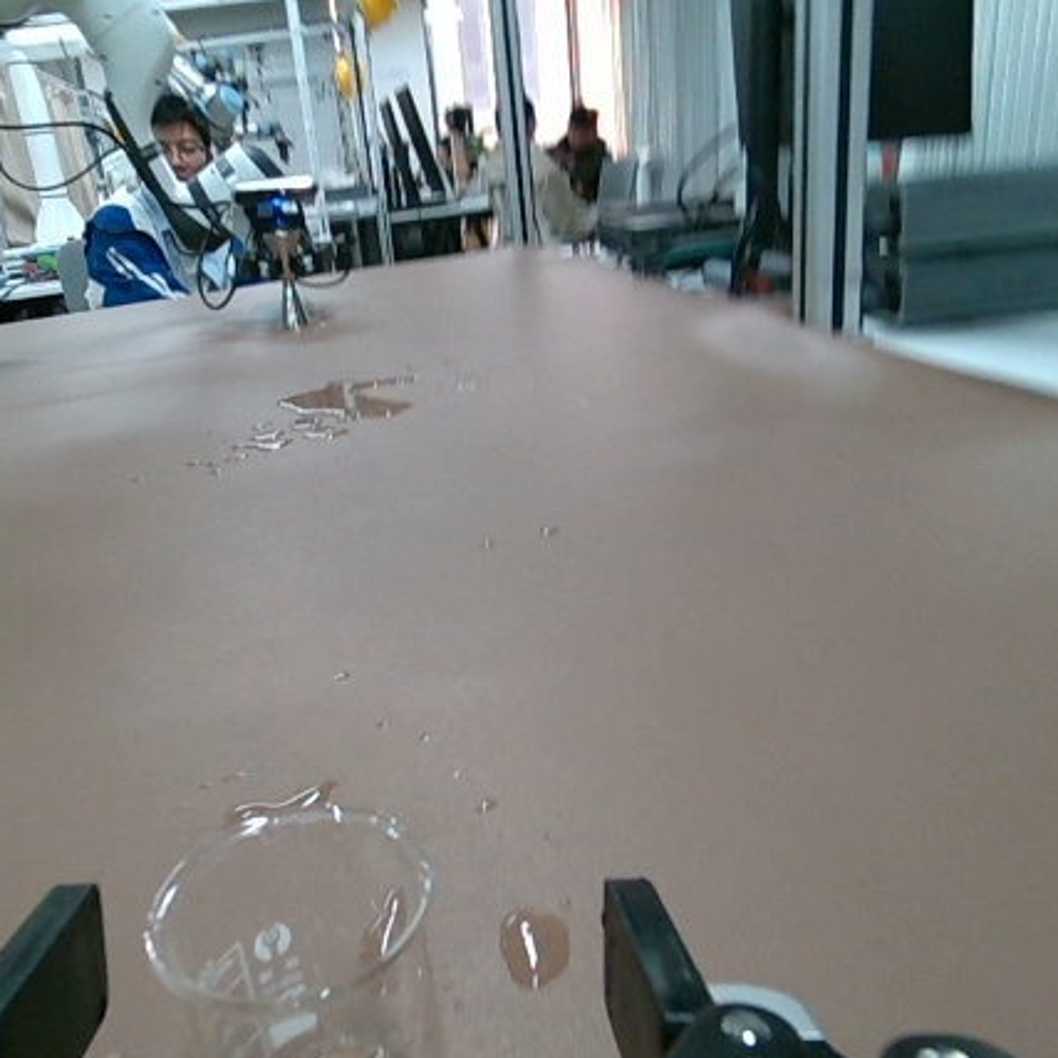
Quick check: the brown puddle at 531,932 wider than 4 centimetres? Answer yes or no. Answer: no
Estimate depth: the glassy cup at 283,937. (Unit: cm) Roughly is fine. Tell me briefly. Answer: 24 centimetres from the camera.
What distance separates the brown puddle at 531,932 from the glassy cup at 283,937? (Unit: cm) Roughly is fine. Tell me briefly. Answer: Just about 6 centimetres.
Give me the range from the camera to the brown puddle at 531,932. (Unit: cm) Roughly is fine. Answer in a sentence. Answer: The camera is 23 centimetres from the brown puddle at 531,932.
